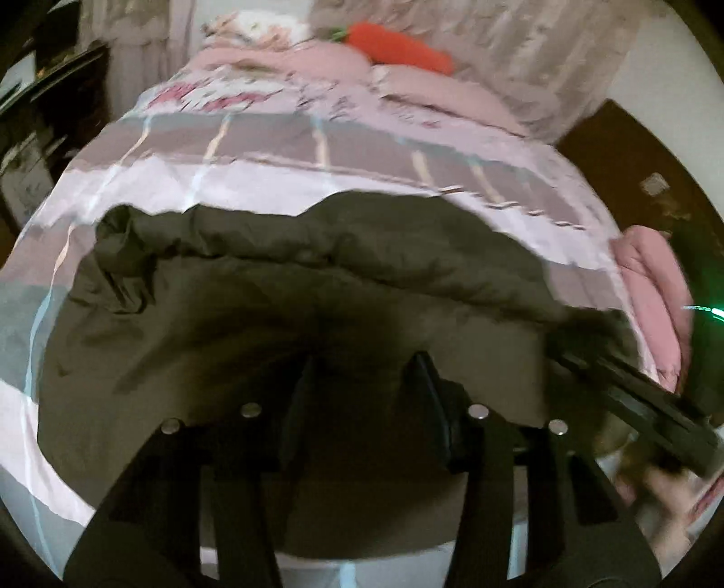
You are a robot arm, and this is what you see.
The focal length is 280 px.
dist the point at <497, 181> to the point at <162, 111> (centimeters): 84.3
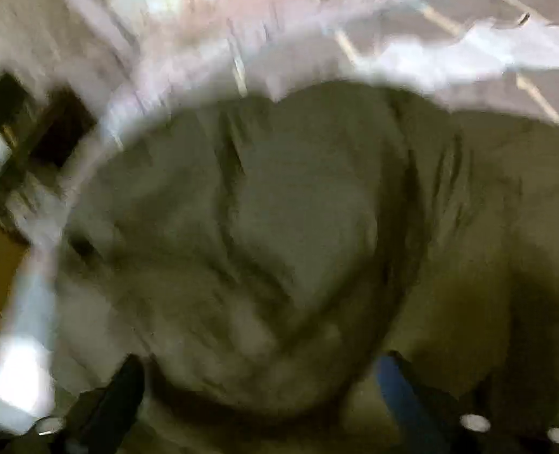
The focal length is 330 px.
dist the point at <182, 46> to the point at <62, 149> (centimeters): 111.2
